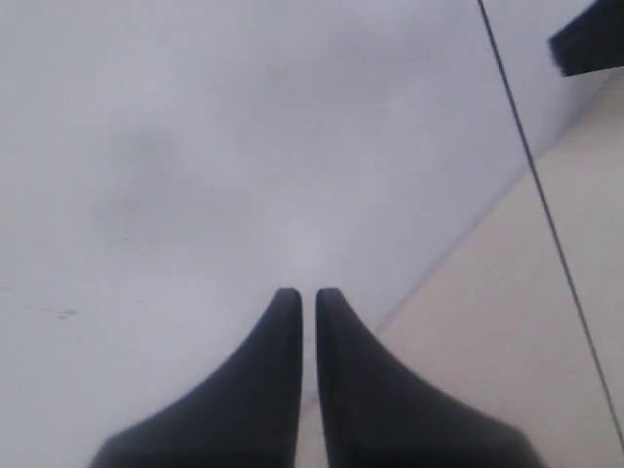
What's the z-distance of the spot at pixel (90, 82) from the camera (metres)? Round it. about 0.44 m
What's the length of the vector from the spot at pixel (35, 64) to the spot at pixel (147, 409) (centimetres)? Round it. about 37 cm
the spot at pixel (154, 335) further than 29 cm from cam yes
